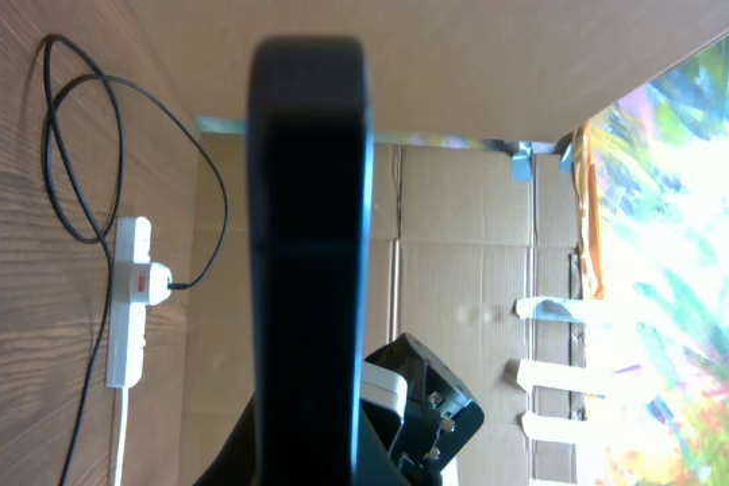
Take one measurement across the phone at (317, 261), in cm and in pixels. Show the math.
Real size ≈ 1.4 cm
Edge pixels: (251, 261), (366, 261)
Apparent size = 366 − 251 = 115 px
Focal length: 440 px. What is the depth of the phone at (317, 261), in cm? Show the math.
Depth = focal length × real size / apparent size = 440 × 1.4 / 115 = 5.4 cm
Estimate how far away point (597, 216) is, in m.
0.97
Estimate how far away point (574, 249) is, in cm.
96.6
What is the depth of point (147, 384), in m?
0.67
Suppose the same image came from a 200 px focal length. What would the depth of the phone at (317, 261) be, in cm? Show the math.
Depth = focal length × real size / apparent size = 200 × 1.4 / 115 = 2.4 cm
